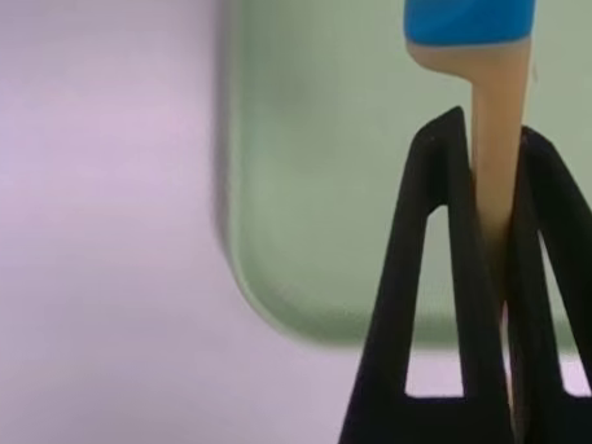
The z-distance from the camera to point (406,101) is 245 mm.
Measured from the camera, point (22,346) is 282 mm away.
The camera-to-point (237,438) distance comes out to 287 mm.
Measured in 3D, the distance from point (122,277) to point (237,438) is 66 mm.
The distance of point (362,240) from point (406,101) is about 46 mm.
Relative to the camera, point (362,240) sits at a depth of 260 mm.
